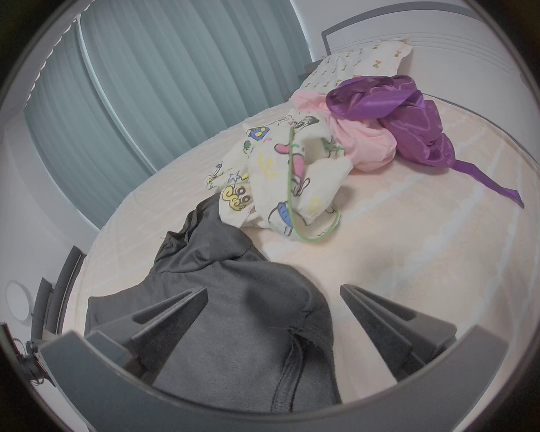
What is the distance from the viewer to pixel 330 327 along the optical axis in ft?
0.267

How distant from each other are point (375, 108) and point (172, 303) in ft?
0.860

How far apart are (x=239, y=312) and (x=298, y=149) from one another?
0.488ft

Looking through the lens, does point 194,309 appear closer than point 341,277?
Yes

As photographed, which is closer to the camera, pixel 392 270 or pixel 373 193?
pixel 392 270

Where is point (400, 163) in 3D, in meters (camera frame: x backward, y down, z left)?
(-0.162, -0.077, -0.192)

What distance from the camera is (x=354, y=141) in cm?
14.4

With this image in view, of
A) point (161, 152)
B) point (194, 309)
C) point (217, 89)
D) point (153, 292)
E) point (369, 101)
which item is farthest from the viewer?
point (161, 152)

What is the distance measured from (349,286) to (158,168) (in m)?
1.726

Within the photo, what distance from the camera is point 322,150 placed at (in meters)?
0.128

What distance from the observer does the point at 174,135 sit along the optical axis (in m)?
1.077

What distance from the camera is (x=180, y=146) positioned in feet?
3.799

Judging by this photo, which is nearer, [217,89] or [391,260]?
[391,260]

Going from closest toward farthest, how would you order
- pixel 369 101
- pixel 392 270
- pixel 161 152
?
1. pixel 392 270
2. pixel 369 101
3. pixel 161 152

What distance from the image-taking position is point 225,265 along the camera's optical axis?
143 mm

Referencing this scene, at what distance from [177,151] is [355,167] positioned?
59.56 inches

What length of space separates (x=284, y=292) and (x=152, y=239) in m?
0.309

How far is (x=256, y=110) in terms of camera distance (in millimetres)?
1128

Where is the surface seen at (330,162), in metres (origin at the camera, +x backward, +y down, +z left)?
(-0.117, -0.047, -0.053)

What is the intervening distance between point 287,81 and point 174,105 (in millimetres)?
1010

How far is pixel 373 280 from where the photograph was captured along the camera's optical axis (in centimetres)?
9.6

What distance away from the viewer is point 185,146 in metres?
1.173

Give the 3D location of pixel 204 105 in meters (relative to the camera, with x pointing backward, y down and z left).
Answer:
(-0.984, -0.934, 0.554)
